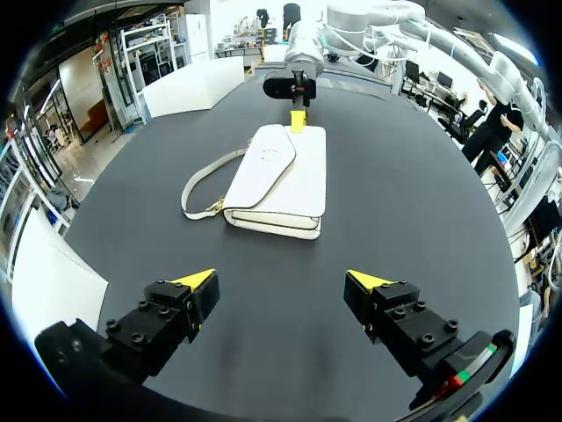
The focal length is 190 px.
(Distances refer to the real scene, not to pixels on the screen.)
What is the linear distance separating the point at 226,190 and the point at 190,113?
0.453m

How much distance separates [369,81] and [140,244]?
1.546 metres

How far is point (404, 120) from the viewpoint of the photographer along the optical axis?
1.868 feet

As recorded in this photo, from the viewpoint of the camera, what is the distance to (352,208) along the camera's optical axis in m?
0.301

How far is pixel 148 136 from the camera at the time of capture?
0.482 m

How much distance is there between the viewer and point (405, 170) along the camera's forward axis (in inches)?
14.59

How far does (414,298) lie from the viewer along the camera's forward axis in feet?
0.200

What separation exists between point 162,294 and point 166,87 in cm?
72.8

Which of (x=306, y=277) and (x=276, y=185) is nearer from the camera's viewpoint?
(x=306, y=277)

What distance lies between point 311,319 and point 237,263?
0.407ft

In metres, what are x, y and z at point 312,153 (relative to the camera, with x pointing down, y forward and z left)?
(-0.094, 0.298, -0.053)

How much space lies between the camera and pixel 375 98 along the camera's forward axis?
2.280 ft

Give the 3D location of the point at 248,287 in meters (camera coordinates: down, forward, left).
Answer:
(0.100, 0.225, 0.042)

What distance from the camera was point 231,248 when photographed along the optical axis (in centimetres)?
25.8

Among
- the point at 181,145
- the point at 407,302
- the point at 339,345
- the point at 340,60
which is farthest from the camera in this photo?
the point at 340,60

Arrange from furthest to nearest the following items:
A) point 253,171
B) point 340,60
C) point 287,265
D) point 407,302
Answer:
point 340,60 > point 253,171 > point 287,265 > point 407,302

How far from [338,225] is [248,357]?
229 mm

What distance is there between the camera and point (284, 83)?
0.327m

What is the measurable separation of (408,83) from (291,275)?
8.957 feet

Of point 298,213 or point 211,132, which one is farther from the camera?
point 211,132

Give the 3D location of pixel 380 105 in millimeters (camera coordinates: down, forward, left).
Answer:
(-464, 643, -444)

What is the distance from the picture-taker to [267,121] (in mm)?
483

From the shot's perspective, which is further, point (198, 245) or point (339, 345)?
point (198, 245)
